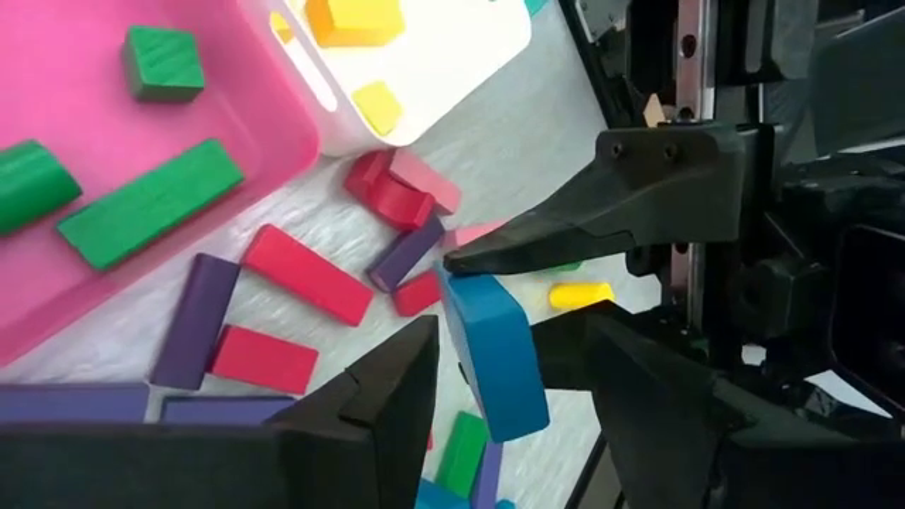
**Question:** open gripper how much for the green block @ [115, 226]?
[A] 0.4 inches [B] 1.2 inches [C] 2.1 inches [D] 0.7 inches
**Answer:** B

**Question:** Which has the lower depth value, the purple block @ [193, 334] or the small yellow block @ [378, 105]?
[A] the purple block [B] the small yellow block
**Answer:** A

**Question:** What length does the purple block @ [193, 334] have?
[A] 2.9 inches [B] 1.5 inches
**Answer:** A

